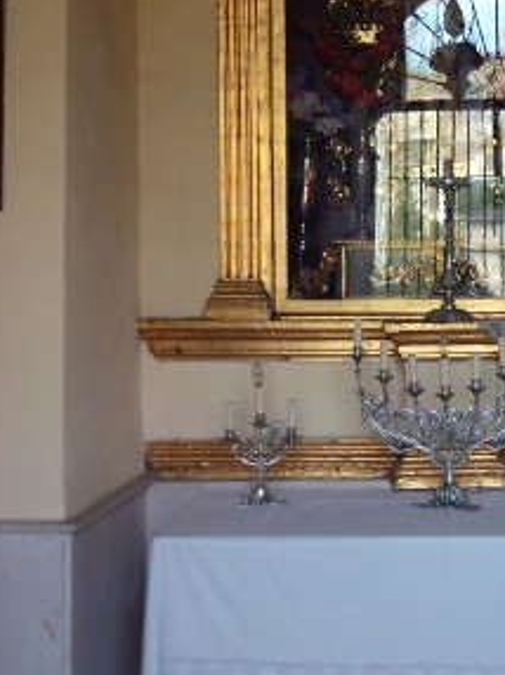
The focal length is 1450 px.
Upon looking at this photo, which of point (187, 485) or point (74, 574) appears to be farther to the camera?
point (187, 485)

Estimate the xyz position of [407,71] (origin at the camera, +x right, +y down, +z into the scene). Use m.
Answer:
(0.52, -0.89, 4.81)

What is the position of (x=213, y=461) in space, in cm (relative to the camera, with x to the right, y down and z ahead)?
(-12, 39, 467)

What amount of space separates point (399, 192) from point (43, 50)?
4.66 ft

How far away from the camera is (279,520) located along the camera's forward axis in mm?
4129

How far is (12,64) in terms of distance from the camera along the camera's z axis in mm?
3882

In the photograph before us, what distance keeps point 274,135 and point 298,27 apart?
40cm

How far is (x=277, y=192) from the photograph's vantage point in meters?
4.68

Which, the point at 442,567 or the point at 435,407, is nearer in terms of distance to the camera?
the point at 442,567

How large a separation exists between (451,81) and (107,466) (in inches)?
67.0

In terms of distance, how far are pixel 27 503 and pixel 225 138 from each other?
1398mm

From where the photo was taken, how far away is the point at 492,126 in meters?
4.76

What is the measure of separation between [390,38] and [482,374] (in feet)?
3.84

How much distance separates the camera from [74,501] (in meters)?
3.97

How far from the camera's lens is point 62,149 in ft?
12.7

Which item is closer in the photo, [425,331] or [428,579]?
[428,579]

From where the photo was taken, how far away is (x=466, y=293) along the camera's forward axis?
183 inches

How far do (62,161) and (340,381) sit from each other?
126cm

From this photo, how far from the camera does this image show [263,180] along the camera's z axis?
4.67m

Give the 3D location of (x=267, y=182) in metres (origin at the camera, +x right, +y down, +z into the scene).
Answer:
(0.05, -0.50, 4.67)

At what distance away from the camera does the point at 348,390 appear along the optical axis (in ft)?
15.3
